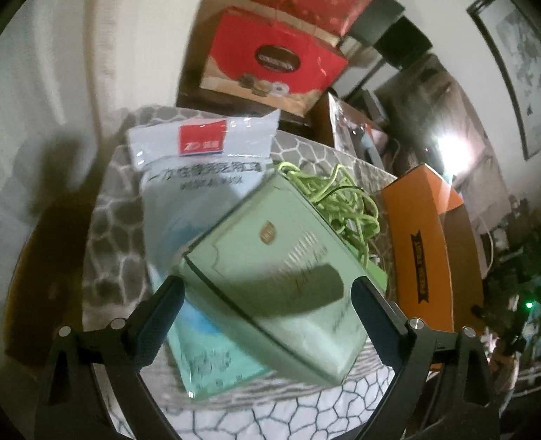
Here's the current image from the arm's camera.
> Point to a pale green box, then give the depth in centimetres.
(276, 273), 10.7 cm
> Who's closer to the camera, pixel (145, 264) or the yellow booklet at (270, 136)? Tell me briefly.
I'd need a view that shows the yellow booklet, and this one doesn't.
